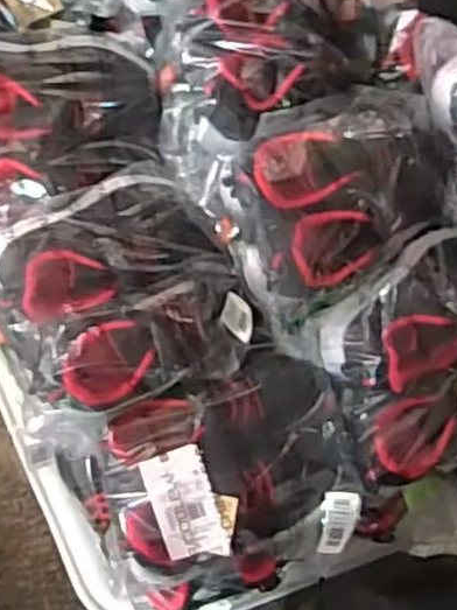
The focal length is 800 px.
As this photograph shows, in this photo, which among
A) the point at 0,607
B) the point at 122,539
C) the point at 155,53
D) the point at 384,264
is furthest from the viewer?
the point at 0,607

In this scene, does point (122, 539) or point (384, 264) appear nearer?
point (122, 539)

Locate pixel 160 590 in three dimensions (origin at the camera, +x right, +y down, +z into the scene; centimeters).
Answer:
(-5.9, 24.5, 66.7)

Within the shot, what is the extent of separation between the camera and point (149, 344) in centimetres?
61.0

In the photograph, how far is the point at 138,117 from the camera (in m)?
0.720

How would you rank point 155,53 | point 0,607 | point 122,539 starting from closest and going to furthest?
point 122,539
point 155,53
point 0,607

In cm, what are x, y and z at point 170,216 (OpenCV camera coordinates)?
(-4.7, -7.1, 66.3)

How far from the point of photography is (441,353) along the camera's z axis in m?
0.634

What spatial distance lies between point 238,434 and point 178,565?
0.361 ft

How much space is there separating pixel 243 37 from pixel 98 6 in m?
0.128

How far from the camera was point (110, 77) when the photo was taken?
0.705m

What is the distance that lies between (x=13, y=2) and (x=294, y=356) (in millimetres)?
382

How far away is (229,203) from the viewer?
2.178 feet

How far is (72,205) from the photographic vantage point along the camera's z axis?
0.640 metres

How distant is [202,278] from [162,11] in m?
0.245

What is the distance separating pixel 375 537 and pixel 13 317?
37.7 centimetres

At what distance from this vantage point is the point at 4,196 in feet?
2.134

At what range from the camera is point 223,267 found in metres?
0.672

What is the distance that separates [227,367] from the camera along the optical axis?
63.8 cm

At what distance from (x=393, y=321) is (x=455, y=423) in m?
0.101

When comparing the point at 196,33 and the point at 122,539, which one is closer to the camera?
the point at 122,539

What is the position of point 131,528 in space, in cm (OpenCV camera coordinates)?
(-7.5, 17.1, 59.7)
